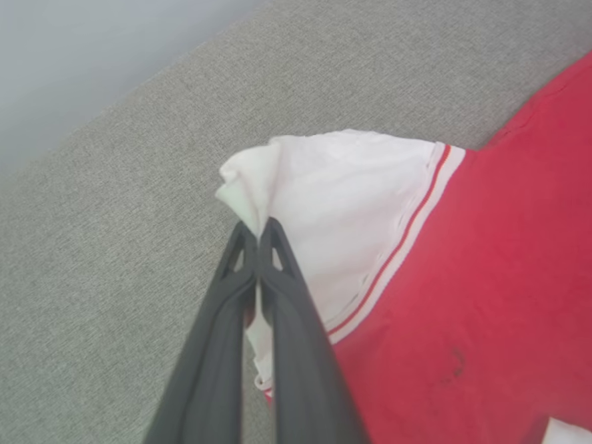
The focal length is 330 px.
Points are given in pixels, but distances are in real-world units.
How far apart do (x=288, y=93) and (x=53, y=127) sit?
0.317 metres

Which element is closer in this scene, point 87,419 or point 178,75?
point 87,419

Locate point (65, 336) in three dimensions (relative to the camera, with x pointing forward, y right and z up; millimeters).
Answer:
(197, -145, -72)

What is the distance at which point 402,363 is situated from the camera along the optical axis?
18.7 cm

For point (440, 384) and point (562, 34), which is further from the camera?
point (562, 34)

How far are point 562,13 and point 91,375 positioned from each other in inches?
16.68

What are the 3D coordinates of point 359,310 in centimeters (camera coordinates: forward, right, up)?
(19.1, 3.6, -5.0)

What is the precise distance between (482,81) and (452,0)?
84mm

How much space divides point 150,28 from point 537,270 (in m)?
0.423

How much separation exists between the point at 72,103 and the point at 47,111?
28mm

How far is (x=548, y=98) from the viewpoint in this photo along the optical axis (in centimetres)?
22.7

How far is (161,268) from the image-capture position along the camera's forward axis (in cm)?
20.6

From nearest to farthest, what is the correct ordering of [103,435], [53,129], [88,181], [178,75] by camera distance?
[103,435]
[88,181]
[178,75]
[53,129]

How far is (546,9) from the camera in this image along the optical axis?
0.252 meters

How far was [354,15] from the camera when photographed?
262 mm

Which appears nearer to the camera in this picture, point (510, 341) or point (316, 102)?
point (510, 341)

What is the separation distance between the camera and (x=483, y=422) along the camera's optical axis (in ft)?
0.586

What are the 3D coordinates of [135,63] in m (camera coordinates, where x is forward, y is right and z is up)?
(0.371, -0.194, 0.193)

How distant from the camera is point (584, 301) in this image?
0.196 metres

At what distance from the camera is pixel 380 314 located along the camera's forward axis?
194mm

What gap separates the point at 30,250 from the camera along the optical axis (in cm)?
21.6

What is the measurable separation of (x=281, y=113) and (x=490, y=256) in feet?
0.537

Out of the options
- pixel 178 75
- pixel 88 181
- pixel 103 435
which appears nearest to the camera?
pixel 103 435
